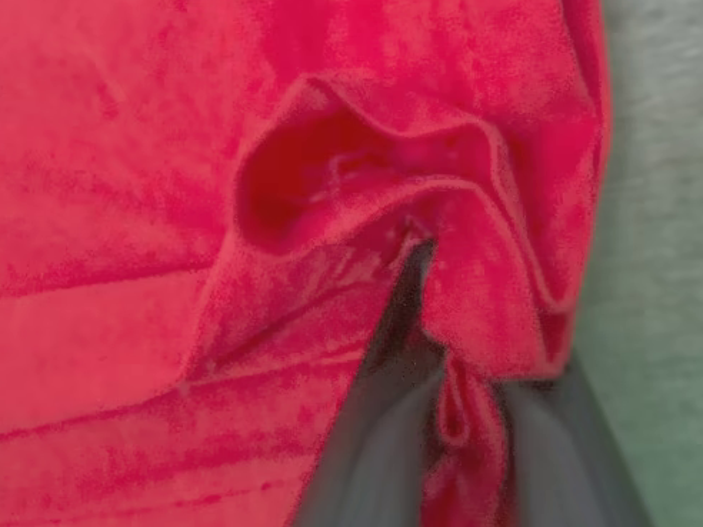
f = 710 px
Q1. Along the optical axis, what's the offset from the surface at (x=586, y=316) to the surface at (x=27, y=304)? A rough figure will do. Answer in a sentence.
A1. Depth-wise, the surface at (x=27, y=304) exceeds the surface at (x=586, y=316) by 22 mm.

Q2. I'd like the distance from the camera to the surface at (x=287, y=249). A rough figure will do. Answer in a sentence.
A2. The estimated depth of the surface at (x=287, y=249) from the camera is 94 mm.

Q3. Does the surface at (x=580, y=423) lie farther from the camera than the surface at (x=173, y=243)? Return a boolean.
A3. false

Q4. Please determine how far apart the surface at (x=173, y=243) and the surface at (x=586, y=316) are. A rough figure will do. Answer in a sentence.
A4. The actual distance between the surface at (x=173, y=243) and the surface at (x=586, y=316) is close to 61 mm.

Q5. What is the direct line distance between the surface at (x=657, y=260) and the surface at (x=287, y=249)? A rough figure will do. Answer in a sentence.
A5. The vector from the surface at (x=657, y=260) to the surface at (x=287, y=249) has a length of 50 mm.

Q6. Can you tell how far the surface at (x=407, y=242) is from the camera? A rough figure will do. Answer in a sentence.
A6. The camera's distance to the surface at (x=407, y=242) comes out to 94 mm.

